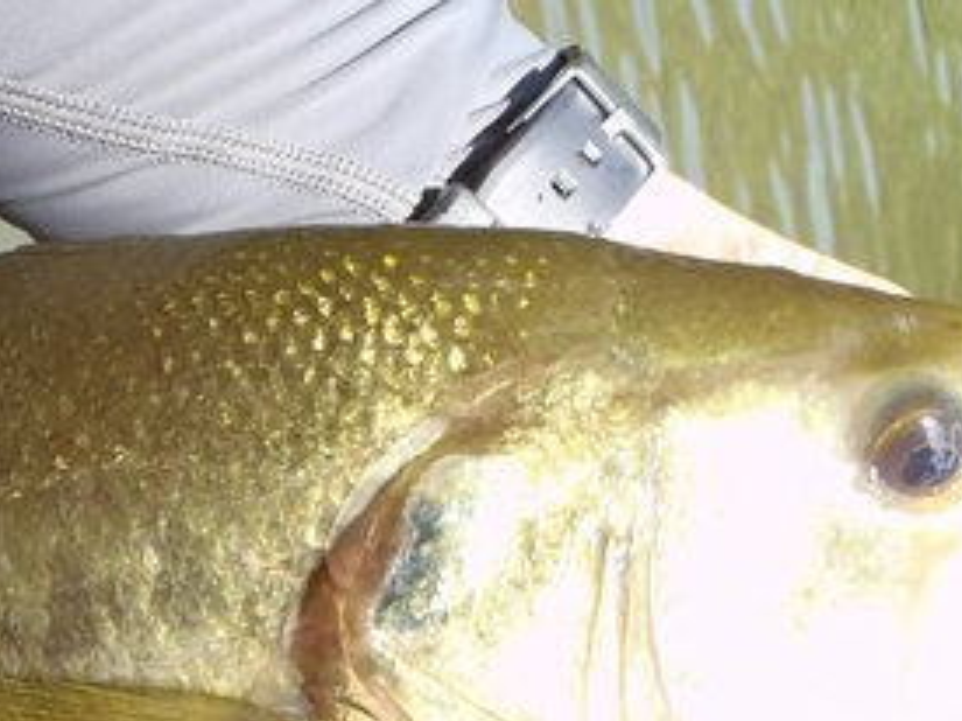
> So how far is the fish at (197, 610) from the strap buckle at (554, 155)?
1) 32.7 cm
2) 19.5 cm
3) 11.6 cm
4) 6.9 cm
2
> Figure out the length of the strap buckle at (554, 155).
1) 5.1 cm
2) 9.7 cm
1
